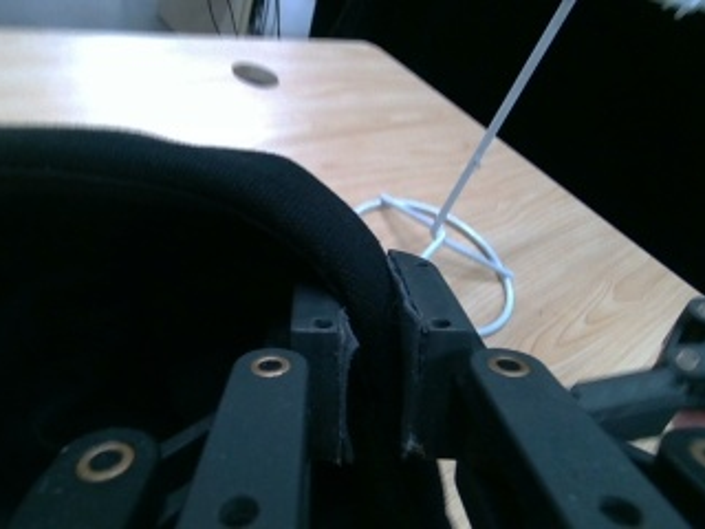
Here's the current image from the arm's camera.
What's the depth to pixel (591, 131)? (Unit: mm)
It's 1171 millimetres away.

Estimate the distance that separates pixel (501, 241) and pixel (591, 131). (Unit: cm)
Approximately 91.4 centimetres.

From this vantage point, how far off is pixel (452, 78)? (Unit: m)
Maybe 1.461 metres.

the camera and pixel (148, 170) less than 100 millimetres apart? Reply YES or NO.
YES

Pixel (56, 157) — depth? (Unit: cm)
Looks like 8.3 centimetres.

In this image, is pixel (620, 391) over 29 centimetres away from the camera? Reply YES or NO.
NO

